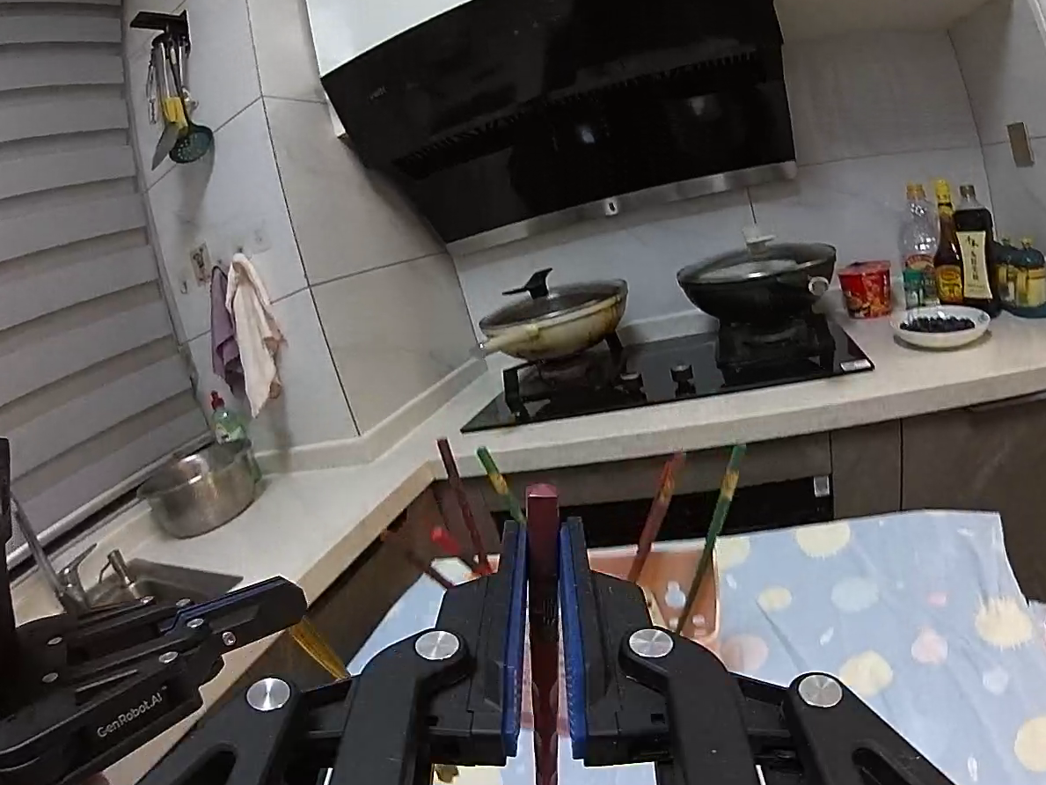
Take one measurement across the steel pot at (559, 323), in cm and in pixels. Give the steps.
True size ~ 24.1 cm
Opposite edges: (500, 309), (617, 325)
Size in pixels = sqrt((617 - 500)**2 + (325 - 309)**2) = 118 px
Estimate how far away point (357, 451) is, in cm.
101.2
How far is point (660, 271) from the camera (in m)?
1.294
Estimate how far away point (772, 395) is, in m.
0.806
